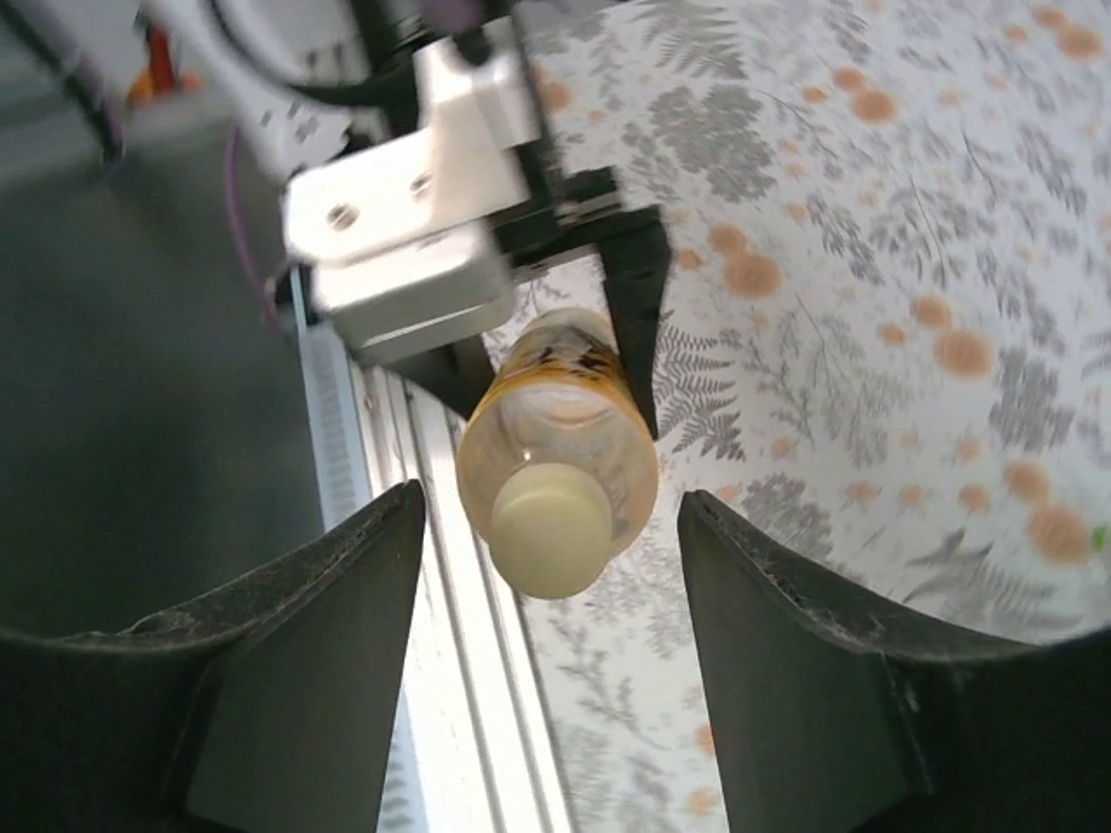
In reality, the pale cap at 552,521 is 3.1 cm wide.
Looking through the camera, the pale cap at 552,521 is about 16.2 cm away.
